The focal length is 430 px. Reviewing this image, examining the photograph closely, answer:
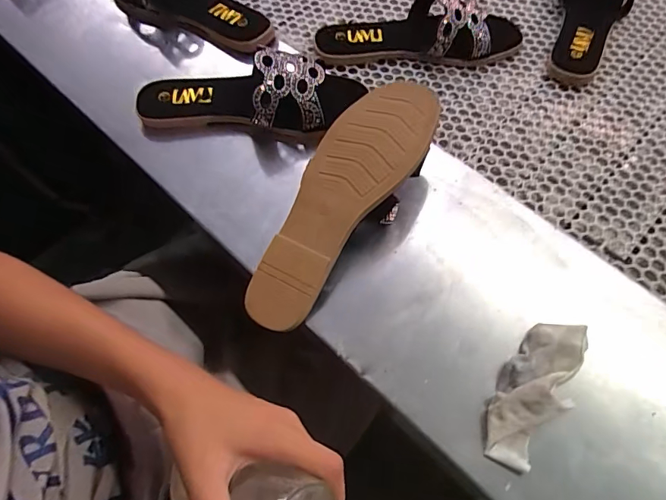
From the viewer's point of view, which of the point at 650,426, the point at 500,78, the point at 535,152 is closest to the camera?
the point at 650,426

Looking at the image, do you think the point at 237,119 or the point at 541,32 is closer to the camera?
the point at 237,119

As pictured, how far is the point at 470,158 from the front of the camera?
1.576 feet

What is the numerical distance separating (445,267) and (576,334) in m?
0.13

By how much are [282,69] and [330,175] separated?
0.452 feet

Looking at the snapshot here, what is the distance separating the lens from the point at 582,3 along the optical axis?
560 mm

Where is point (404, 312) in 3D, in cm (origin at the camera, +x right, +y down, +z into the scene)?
(6.7, 5.8, 38.6)

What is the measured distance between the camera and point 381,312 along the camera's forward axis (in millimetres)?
388

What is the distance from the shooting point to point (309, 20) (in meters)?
0.61

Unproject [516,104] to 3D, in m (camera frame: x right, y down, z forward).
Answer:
(0.224, -0.175, 0.515)

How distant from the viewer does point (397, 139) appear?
1.284ft

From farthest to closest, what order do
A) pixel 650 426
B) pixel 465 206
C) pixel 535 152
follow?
pixel 535 152
pixel 465 206
pixel 650 426

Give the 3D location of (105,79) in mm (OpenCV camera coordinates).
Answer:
(-276, -207, 558)

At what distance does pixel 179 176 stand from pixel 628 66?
55.9cm

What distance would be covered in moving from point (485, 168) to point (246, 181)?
26.2cm

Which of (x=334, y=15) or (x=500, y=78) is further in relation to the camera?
(x=334, y=15)

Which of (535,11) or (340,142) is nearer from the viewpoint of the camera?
(340,142)

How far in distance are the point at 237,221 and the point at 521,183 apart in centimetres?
30.6

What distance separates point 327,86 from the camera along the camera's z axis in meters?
0.52

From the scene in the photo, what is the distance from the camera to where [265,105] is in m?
0.45

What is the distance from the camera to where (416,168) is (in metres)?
0.39

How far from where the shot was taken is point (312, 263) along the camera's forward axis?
38.1cm

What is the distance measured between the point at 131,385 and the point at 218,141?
0.29 m
